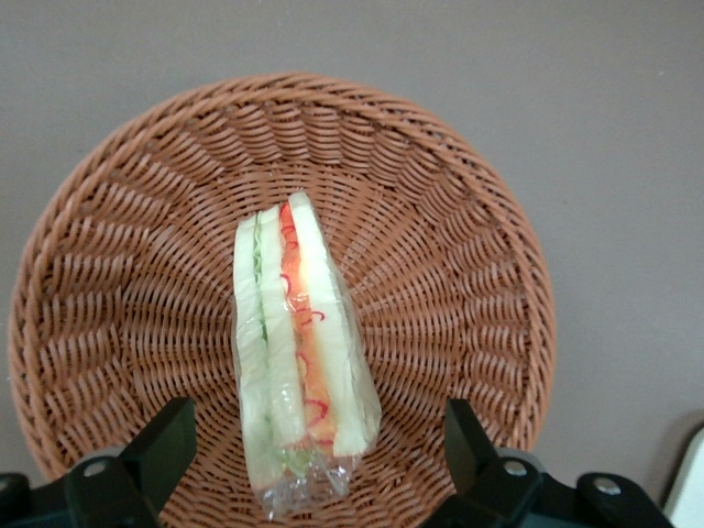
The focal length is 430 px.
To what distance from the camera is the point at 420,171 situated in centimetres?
24.4

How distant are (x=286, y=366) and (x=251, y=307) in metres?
0.036

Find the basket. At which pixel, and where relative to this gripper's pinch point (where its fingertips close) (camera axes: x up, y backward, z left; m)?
(462,276), offset (0.048, -0.109, -0.081)

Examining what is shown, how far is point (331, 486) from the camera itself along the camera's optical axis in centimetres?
16.5

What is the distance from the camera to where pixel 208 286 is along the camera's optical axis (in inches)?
10.48

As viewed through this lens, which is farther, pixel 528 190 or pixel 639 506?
pixel 528 190

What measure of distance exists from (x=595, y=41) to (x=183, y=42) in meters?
0.275

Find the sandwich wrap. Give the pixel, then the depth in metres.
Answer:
(295, 488), 0.160 metres

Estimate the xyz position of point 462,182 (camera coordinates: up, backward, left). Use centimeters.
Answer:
(4.8, -23.1, -5.8)

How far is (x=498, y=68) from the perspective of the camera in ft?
0.937

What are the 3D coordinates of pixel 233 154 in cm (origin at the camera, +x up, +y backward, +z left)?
(6.8, -25.1, 7.1)

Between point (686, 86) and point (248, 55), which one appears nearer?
point (248, 55)

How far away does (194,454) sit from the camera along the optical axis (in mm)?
149

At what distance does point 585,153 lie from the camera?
293 mm

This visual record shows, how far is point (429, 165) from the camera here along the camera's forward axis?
9.37 inches

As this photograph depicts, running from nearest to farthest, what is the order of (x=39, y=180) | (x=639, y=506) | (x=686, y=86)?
(x=639, y=506), (x=39, y=180), (x=686, y=86)

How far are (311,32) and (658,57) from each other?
23.9cm

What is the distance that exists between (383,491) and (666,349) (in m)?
0.225

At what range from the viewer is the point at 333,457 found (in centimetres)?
16.1
